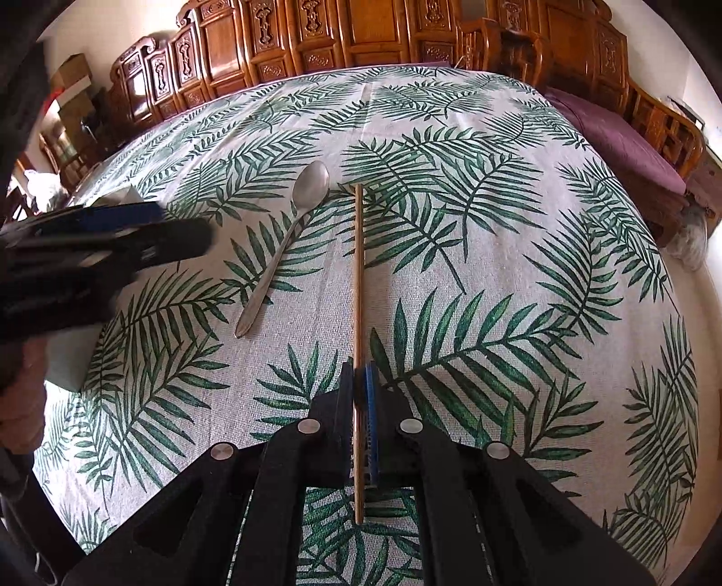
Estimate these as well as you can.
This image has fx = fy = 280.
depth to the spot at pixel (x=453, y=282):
5.8 in
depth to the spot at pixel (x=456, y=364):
4.9 in
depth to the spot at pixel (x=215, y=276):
6.9 in
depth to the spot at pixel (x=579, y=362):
4.5 in
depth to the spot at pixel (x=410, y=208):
7.1 in
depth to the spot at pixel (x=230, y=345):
5.8 in
